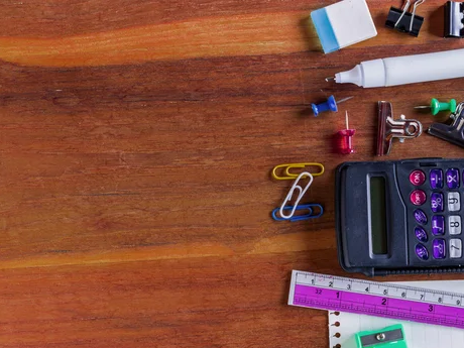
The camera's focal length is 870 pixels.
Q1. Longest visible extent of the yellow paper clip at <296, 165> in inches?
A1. 1.1 in end to end.

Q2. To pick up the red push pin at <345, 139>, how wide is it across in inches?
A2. Best guess: 0.3 in.

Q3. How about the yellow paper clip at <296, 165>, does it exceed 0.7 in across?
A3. No

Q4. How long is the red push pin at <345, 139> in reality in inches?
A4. Around 0.9 in, longest side.

